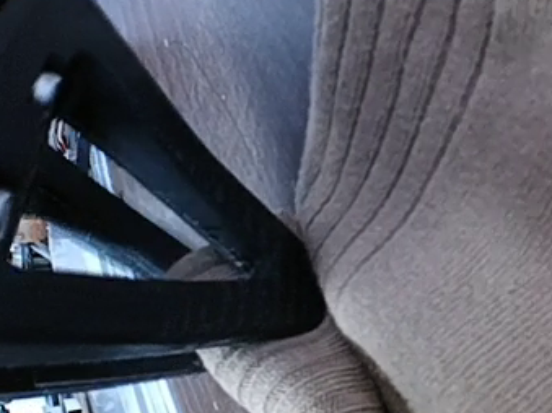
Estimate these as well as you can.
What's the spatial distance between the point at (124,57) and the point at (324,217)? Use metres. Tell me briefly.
About 0.044 m apart.
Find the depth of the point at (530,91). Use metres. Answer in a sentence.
It's about 0.061 m away.
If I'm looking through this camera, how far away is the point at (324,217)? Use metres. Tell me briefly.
Roughly 0.097 m from the viewpoint.
